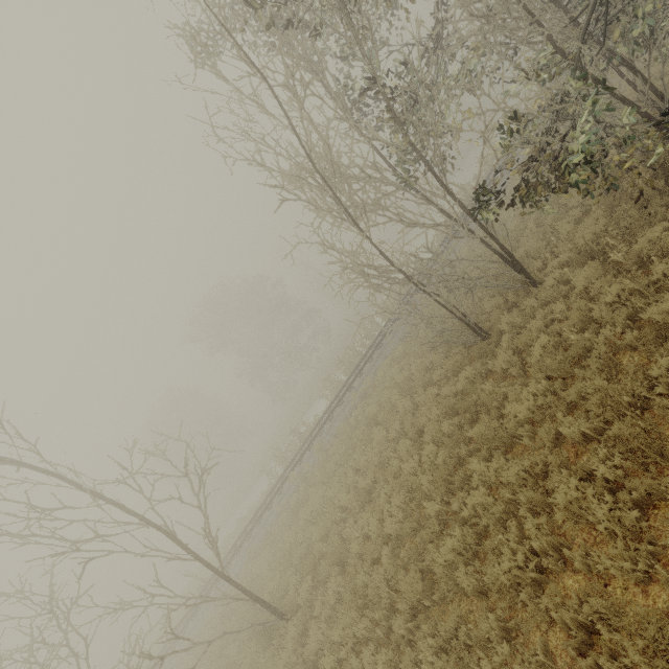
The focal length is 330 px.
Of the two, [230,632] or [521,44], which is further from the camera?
[230,632]

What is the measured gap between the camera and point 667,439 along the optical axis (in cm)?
401

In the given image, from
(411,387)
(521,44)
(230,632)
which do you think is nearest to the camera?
(521,44)

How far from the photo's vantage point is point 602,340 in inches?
228

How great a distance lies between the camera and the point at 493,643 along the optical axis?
4.36 meters

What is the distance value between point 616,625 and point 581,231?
776 centimetres

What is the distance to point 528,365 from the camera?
7.76 meters

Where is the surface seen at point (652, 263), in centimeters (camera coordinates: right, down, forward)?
(572, -127, 601)

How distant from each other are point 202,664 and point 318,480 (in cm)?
901

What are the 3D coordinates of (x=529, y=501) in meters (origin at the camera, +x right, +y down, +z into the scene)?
(3.09, 2.65, 5.31)

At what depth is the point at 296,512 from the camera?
51.5 feet

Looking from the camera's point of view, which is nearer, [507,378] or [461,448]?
[461,448]

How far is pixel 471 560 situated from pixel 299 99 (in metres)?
8.93

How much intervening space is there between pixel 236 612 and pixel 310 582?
21.8ft

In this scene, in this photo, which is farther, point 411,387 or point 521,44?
point 411,387

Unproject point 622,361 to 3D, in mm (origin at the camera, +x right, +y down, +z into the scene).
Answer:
(4870, 451, 5656)

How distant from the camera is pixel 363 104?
9.16 metres

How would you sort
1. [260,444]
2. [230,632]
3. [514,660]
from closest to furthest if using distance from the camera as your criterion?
[514,660] < [230,632] < [260,444]

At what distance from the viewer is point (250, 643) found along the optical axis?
1035 cm

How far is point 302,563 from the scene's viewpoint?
36.0ft
